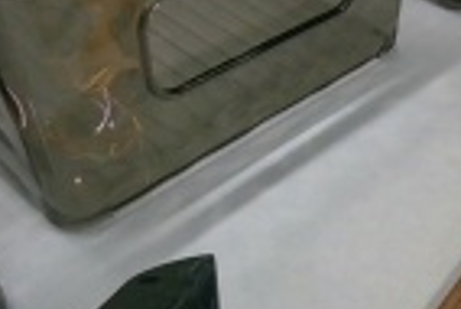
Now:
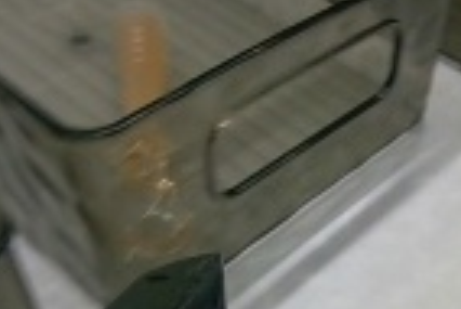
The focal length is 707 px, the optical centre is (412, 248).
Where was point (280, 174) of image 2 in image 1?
[230, 79]
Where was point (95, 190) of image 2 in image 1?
[11, 60]
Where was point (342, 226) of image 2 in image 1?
[302, 143]
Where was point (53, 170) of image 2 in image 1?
out of view
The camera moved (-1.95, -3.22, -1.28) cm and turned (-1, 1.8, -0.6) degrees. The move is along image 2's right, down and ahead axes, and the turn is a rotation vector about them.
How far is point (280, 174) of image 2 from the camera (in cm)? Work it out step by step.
In image 1: (230, 79)
Lens distortion: small
Without the rotation = (230, 79) rotated by (1, -1.8, 0.6) degrees = (207, 62)
Shift in y = 62 − 174 = -112 px
Pixels from centre = 62 − 248 = -186 px
Depth = (focal length × move down − pixels from centre × move ahead) ÷ shift = (707 × (-3.22) − (-186) × (-1.28)) ÷ (-112) = (-2276.54 − 238.08) ÷ (-112) = -2514.62 ÷ (-112) = 22.5 cm
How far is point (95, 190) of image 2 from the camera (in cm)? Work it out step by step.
In image 1: (11, 60)
Lens distortion: small
Without the rotation = (11, 60) rotated by (1, -1.8, 0.6) degrees = (-19, 39)
Shift in y = 39 − 190 = -151 px
Pixels from centre = 39 − 248 = -209 px
Depth = (focal length × move down − pixels from centre × move ahead) ÷ shift = (707 × (-3.22) − (-209) × (-1.28)) ÷ (-151) = (-2276.54 − 267.52) ÷ (-151) = -2544.06 ÷ (-151) = 16.8 cm
